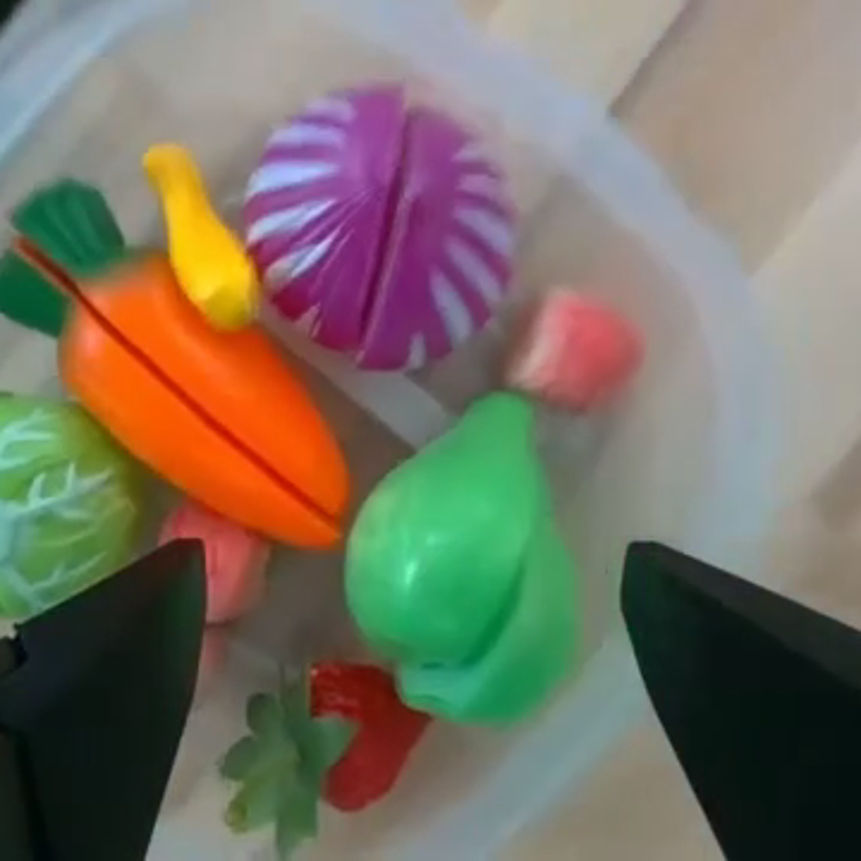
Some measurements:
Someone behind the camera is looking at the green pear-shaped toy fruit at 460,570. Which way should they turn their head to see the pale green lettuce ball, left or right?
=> Left.
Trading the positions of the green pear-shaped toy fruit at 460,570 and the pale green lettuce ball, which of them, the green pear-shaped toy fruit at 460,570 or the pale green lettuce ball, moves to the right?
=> The pale green lettuce ball.
